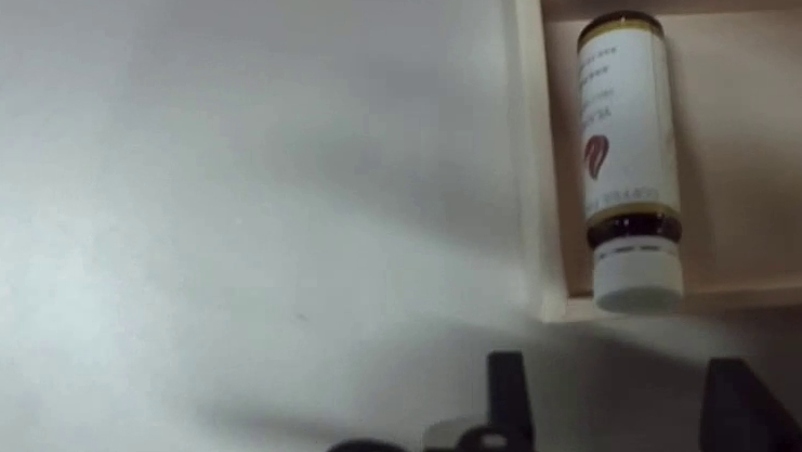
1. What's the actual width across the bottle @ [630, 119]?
Close to 2.5 cm.
